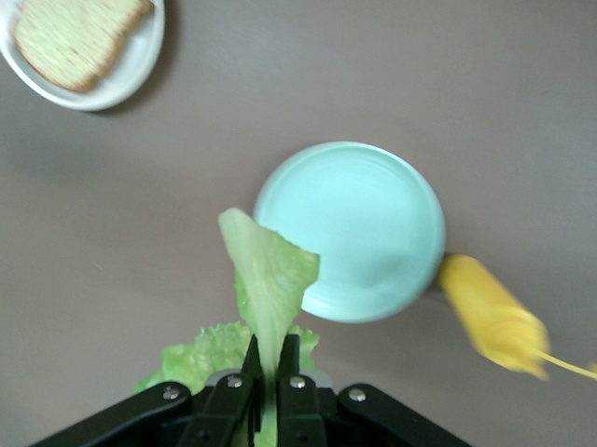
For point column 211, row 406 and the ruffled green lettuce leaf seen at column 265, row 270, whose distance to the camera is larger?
the ruffled green lettuce leaf seen at column 265, row 270
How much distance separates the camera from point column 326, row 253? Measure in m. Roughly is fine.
0.42 meters
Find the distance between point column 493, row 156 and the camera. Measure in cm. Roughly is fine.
37 centimeters
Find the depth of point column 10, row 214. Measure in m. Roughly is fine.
0.47 meters
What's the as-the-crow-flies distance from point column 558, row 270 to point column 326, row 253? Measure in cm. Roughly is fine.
25 centimeters
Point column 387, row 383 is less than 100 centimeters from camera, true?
yes
